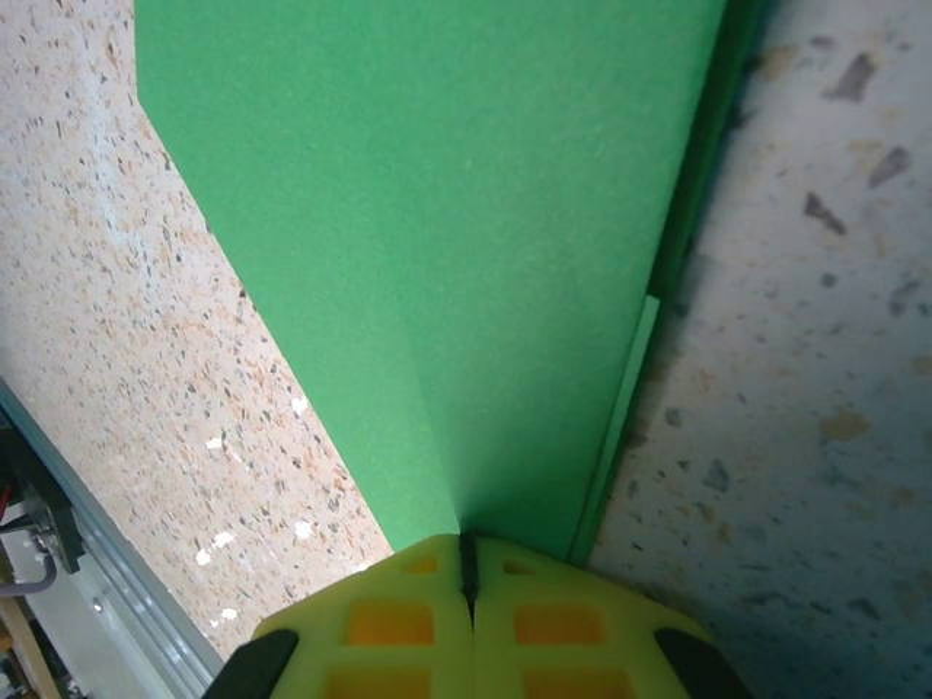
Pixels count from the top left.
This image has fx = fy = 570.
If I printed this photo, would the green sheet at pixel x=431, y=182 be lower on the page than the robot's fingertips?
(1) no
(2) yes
1
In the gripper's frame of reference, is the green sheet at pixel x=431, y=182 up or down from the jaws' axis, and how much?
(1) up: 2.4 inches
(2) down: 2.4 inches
1
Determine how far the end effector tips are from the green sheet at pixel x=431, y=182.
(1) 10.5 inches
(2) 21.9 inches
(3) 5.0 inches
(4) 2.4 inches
4
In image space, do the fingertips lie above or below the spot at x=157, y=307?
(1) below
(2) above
1
